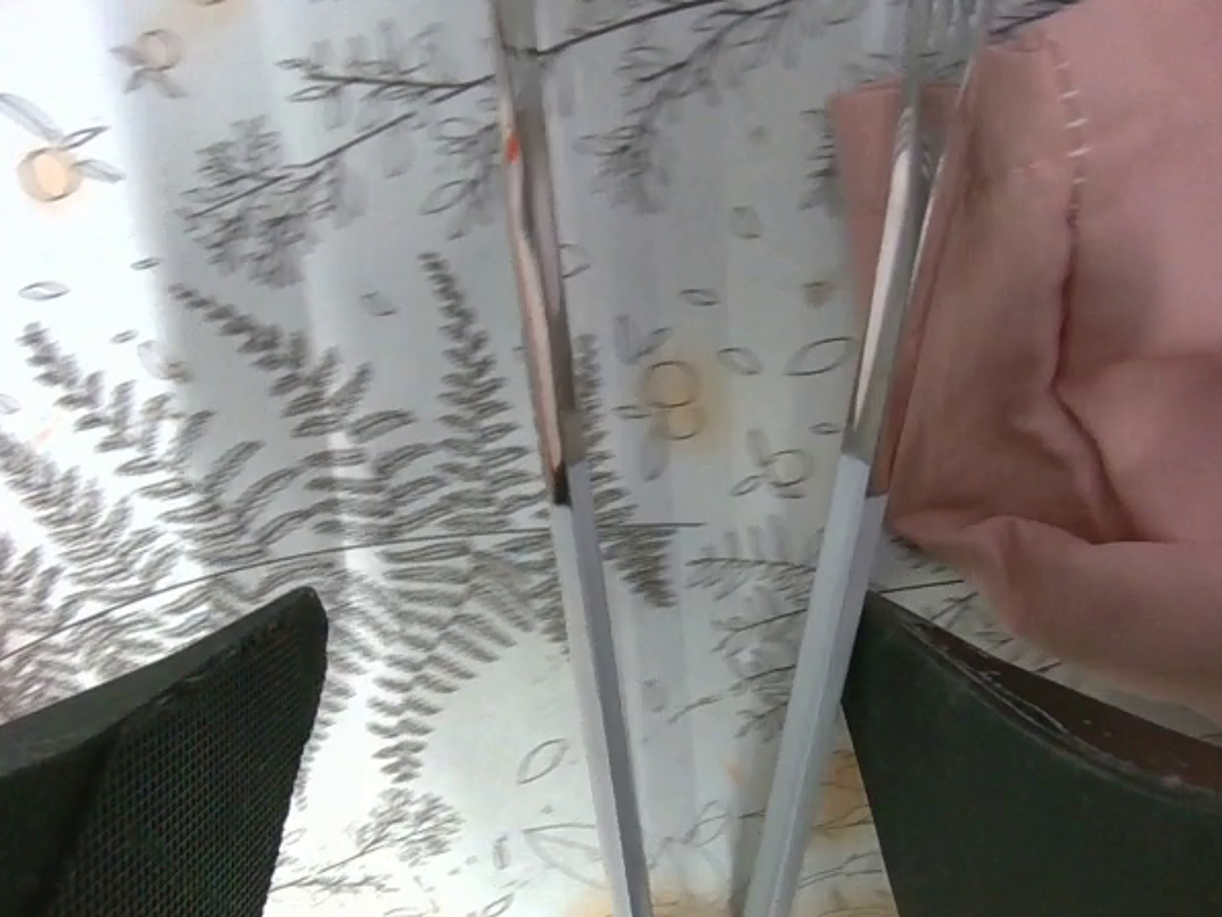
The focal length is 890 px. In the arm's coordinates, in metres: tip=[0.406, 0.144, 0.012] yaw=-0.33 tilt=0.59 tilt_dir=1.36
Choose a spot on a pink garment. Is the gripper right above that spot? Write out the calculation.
Pink garment: at (1173, 425)
Where the gripper would land: (586, 593)
Gap right in the image ≈ 0.090 m
Gap up in the image ≈ 0.032 m
Image right, in the arm's axes = (cos(yaw), sin(yaw)) = (cos(-0.33), sin(-0.33)) = (0.946, -0.324)
Image up, in the arm's axes = (-sin(yaw), cos(yaw)) = (0.324, 0.946)
Move = gap right · image right + gap up · image up = 0.090 · (0.946, -0.324) + 0.032 · (0.324, 0.946) = (0.096, 0.001) m
Goal = tip + move = (0.406, 0.144) + (0.096, 0.001) = (0.502, 0.145) m
Distance to move = √(0.096² + 0.001²) = 0.096 m
Lined up (within 0.02 m)? 0.096 ≥ 0.02, so no
